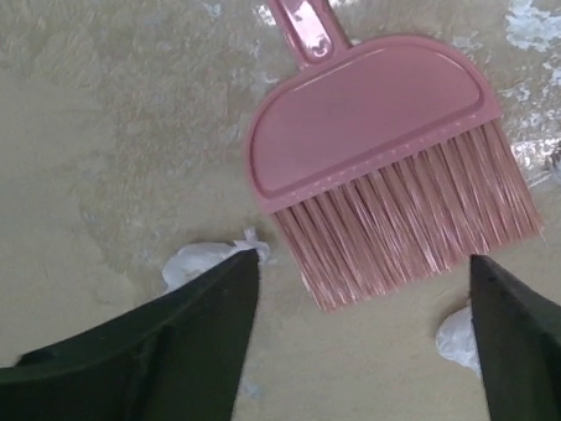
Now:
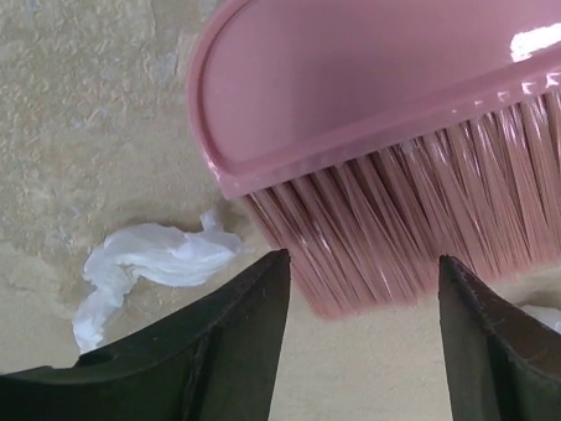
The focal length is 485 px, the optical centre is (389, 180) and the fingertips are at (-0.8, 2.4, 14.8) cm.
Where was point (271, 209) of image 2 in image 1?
[291, 222]
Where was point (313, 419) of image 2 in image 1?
out of view
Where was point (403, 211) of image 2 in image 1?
[376, 220]
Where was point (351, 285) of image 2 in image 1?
[345, 284]
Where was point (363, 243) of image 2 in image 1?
[352, 247]
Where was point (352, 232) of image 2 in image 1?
[344, 238]
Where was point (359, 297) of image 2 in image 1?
[351, 295]
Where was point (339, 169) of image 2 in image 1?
[334, 191]
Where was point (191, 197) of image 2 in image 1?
[237, 221]
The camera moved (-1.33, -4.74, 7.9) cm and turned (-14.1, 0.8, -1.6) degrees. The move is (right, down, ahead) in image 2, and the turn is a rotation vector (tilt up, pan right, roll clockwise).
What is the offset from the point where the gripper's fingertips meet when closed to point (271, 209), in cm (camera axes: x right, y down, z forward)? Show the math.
Match in image 1: (291, 222)
Lens distortion: small
Without the rotation = (291, 222) rotated by (14.1, -0.8, 1.6) degrees = (283, 99)
Shift in y = 99 - 209 = -110 px
Pixels from centre = 99 - 180 = -81 px
Depth = (focal length * move down - pixels from centre * move ahead) / shift = (485 * (-4.74) - (-81) * 7.9) / (-110) = (-2298.9 - (-639.9)) / (-110) = -1659 / (-110) = 15.1 cm
Right of the camera = (x - centre x) * depth / focal length = (271 - 389) * 15.1 / 485 = -3.7 cm
Down from the camera = (y - centre y) * depth / focal length = (209 - 180) * 15.1 / 485 = 0.9 cm
From the fingertips = (right, down, depth) - fingertips = (-3.7, 0.9, 15.1) - (-0.8, 2.4, 14.8) = (-2.9, -1.5, 0.3) cm
Between the fingers? maybe
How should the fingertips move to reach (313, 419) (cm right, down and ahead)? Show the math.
Match in image 1: out of view, so can't triangulate
Depth by eye ~ 23.9 cm
Right of the camera = (x - centre x) * depth / focal length = (313 - 389) * 23.9 / 485 = -3.7 cm
Down from the camera = (y - centre y) * depth / focal length = (419 - 180) * 23.9 / 485 = 11.8 cm
From the fingertips = (right, down, depth) - fingertips = (-3.7, 11.8, 23.9) - (-0.8, 2.4, 14.8) = (-2.9, 9.4, 9.1) cm
Between the fingers? no
